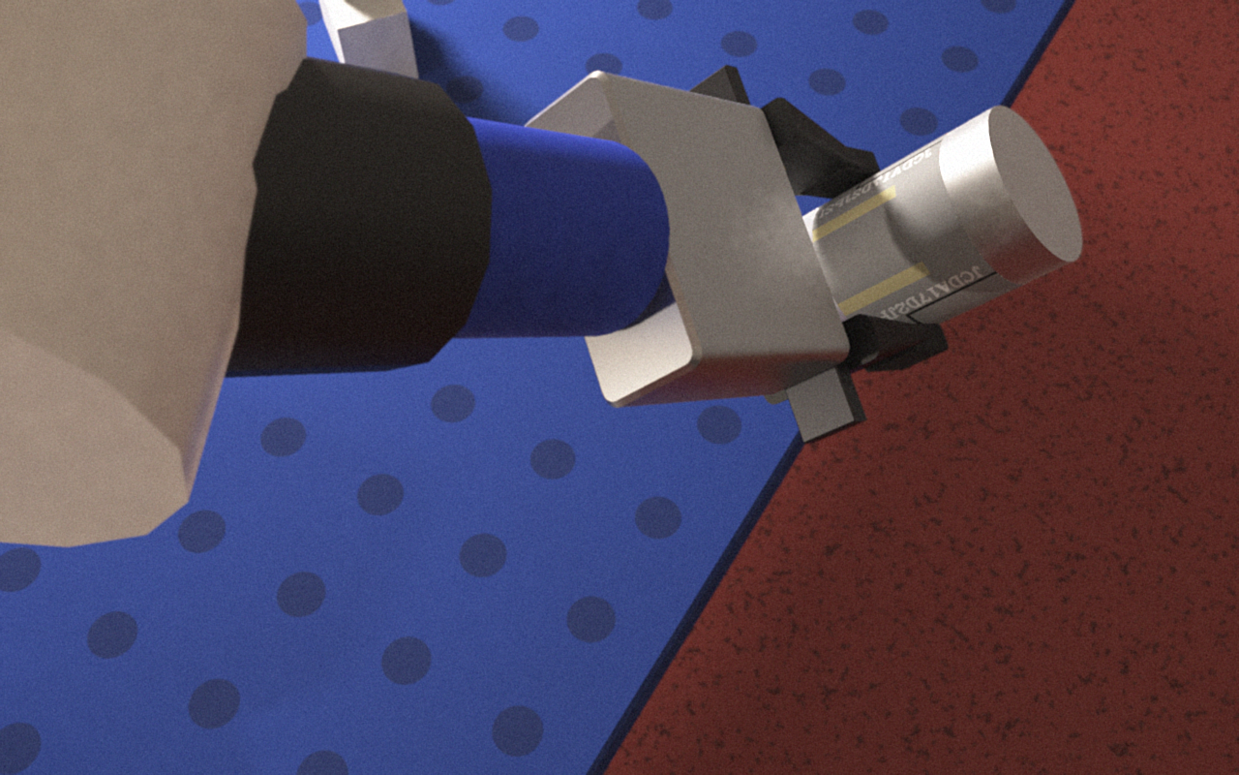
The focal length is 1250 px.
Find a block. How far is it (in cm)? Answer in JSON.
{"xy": [371, 34], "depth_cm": 62.3}
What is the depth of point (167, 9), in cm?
16.6
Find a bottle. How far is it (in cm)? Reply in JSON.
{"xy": [949, 225], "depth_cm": 33.6}
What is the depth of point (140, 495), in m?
0.169
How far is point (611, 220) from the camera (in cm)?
24.6
